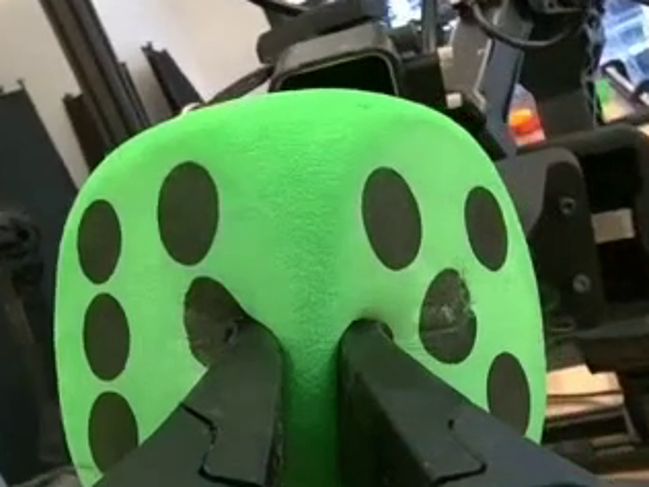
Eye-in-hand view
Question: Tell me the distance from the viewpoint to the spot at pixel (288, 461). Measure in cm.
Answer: Along the camera's viewing axis, the spot at pixel (288, 461) is 9.6 cm out.

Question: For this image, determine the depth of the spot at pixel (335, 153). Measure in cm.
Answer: The z-distance from the camera to the spot at pixel (335, 153) is 10.7 cm.

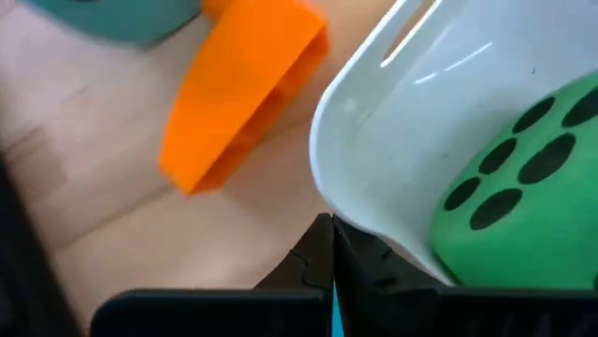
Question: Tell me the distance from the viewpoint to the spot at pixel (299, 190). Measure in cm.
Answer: Along the camera's viewing axis, the spot at pixel (299, 190) is 15.7 cm out.

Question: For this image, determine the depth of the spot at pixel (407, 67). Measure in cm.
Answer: The z-distance from the camera to the spot at pixel (407, 67) is 14.3 cm.

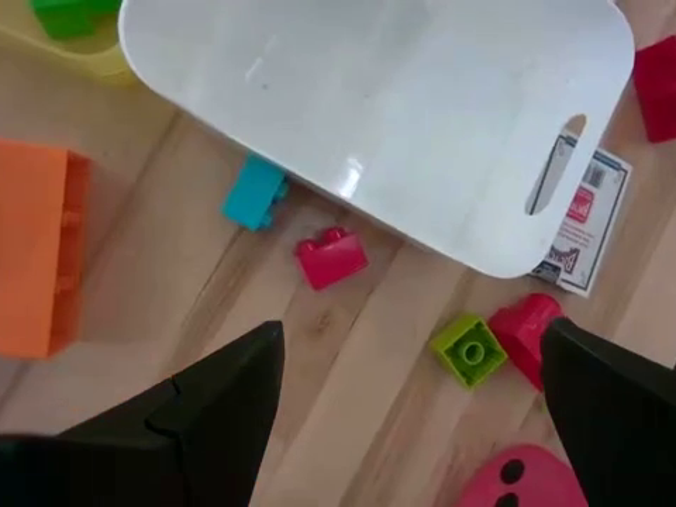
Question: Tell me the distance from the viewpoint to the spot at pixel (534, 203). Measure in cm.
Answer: Along the camera's viewing axis, the spot at pixel (534, 203) is 22.6 cm out.

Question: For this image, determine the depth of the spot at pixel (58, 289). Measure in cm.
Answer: The z-distance from the camera to the spot at pixel (58, 289) is 21.6 cm.

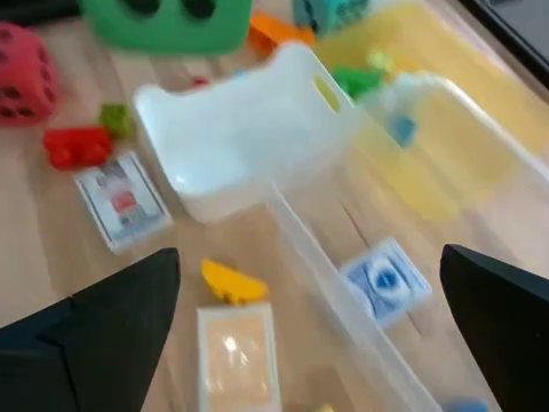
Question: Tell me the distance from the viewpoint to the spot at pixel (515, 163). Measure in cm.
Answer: Along the camera's viewing axis, the spot at pixel (515, 163) is 44.6 cm out.

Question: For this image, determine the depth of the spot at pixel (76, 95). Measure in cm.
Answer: The z-distance from the camera to the spot at pixel (76, 95) is 46.4 cm.

